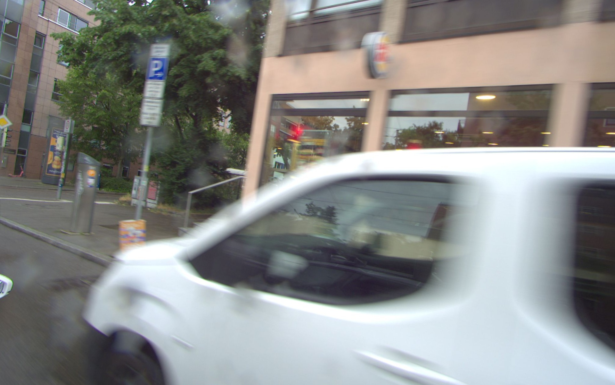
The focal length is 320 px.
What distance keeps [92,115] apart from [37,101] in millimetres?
9190

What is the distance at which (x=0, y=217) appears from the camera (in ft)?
27.2

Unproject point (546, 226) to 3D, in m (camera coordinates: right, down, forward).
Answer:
(0.83, 0.08, 1.10)

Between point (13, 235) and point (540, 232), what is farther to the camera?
point (13, 235)

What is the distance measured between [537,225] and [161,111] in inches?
240

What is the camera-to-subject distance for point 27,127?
2797 cm

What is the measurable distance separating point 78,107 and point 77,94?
908mm

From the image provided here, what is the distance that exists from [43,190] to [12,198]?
870 centimetres

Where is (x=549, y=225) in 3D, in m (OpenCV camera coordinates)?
(0.77, 0.08, 1.02)

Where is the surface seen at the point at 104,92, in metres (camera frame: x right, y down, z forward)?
(-14.77, -7.54, 22.80)

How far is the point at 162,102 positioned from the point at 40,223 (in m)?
5.12

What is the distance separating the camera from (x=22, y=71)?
26991mm

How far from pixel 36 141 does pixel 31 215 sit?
84.7 ft

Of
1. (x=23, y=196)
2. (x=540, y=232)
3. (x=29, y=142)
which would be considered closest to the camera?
(x=540, y=232)

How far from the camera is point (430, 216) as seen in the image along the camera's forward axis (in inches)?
44.6

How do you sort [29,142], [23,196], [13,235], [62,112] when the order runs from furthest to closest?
[29,142] > [62,112] > [23,196] > [13,235]

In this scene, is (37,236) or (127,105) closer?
(37,236)

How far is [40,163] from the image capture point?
28.8 meters

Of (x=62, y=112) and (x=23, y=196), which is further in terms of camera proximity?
(x=62, y=112)

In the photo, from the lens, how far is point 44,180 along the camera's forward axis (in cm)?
2373

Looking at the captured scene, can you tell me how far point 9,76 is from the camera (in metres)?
26.4

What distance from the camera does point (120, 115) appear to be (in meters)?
24.9

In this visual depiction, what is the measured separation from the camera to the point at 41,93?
28.2 metres
